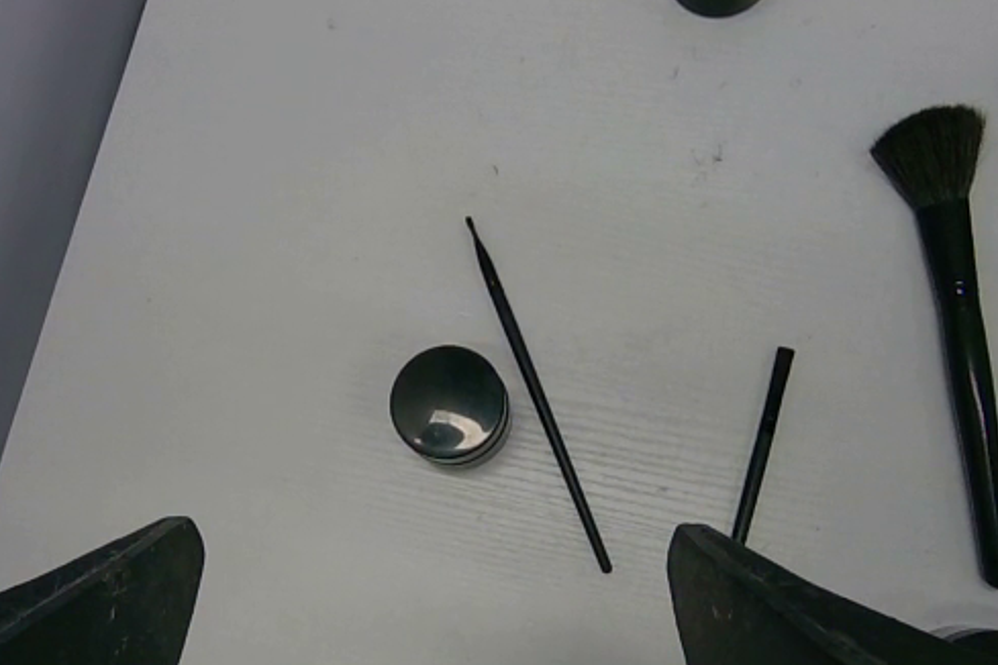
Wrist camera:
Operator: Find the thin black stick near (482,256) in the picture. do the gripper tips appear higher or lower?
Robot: lower
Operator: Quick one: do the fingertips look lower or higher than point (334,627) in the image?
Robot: higher
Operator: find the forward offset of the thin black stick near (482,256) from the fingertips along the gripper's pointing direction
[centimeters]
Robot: 20.1 cm
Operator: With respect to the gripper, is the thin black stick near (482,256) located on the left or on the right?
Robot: right
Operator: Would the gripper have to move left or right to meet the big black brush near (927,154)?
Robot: right
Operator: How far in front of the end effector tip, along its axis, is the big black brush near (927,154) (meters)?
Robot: 0.208 m
